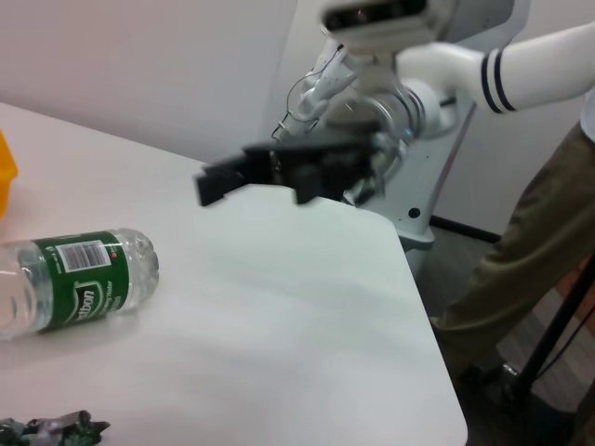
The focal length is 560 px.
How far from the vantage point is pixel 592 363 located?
2.23 m

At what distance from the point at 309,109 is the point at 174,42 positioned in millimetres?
1327

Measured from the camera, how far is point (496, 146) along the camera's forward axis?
2.83 metres

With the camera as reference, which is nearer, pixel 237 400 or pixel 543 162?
pixel 237 400

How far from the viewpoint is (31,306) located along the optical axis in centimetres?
35.4

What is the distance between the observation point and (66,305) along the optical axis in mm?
367

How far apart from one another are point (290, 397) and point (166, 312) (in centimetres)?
11.9

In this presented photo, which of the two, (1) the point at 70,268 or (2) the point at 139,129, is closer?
(1) the point at 70,268

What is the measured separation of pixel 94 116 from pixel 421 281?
74.21 inches

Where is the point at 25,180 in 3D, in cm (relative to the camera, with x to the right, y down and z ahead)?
(-26.5, -4.5, 57.1)

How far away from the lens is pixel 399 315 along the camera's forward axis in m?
0.56

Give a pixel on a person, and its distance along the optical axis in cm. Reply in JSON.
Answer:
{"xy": [521, 269], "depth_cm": 147.6}

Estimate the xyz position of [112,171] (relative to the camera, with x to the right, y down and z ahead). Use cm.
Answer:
(-20.6, -6.2, 65.3)

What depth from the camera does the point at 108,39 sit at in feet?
2.47

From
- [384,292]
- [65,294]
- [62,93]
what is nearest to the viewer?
[65,294]

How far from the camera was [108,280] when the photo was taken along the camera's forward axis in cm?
38.5

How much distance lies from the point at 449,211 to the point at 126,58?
2456mm

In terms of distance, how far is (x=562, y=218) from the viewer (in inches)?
54.14

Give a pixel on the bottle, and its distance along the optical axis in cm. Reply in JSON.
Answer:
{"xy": [74, 282], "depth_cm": 36.8}
